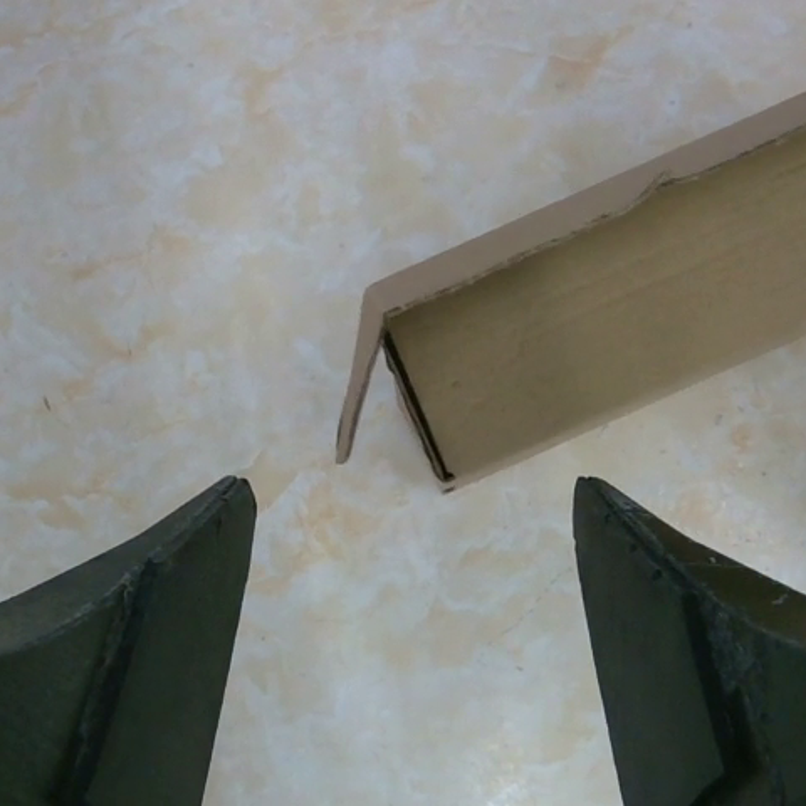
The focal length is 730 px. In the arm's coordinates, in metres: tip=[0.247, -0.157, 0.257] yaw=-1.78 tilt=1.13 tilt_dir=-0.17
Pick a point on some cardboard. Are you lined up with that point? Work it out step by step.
Cardboard: pixel (554, 323)
Going straight down, the gripper lands at: (451, 555)
Offset right in the picture: about 0.038 m
Offset up in the picture: about 0.057 m
Picture right, in the arm's axes = (cos(yaw), sin(yaw)) = (cos(-1.78), sin(-1.78)) = (-0.208, -0.978)
Picture up, in the arm's axes = (-sin(yaw), cos(yaw)) = (0.978, -0.208)
Move = offset right * picture right + offset up * picture up = 0.038 * (-0.208, -0.978) + 0.057 * (0.978, -0.208) = (0.048, -0.049) m
Goal = tip + move = (0.247, -0.157) + (0.048, -0.049) = (0.295, -0.206) m
Distance to move = sqrt(0.048^2 + (-0.049)^2) = 0.069 m
Lined up (within 0.02 m)? 0.069 >= 0.02, so no
